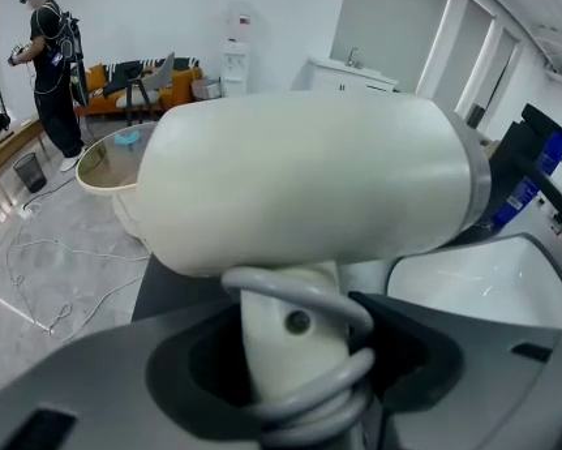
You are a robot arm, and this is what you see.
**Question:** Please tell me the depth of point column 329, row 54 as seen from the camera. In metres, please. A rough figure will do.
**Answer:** About 1.8 meters.

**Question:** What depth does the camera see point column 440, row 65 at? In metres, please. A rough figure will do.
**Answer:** About 1.7 meters.

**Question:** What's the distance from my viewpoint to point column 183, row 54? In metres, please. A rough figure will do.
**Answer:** About 1.7 meters.

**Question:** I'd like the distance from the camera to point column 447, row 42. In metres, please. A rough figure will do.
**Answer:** About 1.4 meters.

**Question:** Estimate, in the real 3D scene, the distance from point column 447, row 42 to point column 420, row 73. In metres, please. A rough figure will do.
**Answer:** About 0.6 meters.

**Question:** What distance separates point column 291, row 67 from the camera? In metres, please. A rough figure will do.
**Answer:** About 1.9 meters.

